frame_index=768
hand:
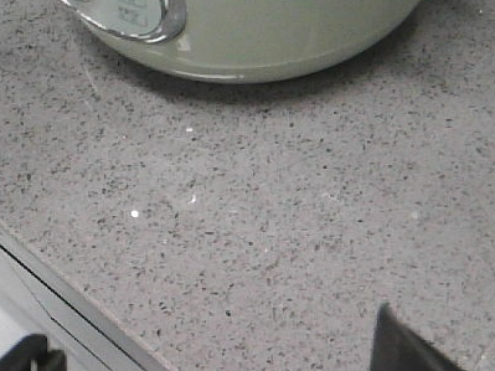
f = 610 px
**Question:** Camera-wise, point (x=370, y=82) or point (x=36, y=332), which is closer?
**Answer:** point (x=370, y=82)

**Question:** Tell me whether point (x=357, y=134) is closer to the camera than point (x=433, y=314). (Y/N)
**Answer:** N

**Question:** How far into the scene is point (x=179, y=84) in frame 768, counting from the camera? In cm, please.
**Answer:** 37.3 cm

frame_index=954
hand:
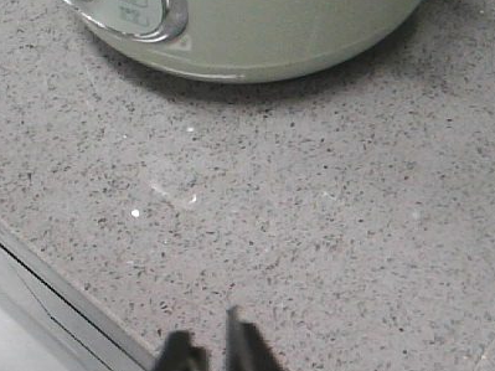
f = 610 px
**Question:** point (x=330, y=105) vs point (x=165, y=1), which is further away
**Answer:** point (x=330, y=105)

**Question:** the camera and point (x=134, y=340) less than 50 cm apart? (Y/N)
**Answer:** Y

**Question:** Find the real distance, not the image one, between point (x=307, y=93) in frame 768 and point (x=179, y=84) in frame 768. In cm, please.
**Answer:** 7.7 cm

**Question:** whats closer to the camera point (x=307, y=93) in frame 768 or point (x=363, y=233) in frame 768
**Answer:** point (x=363, y=233) in frame 768

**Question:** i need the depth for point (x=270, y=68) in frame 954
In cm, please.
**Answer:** 33.5 cm

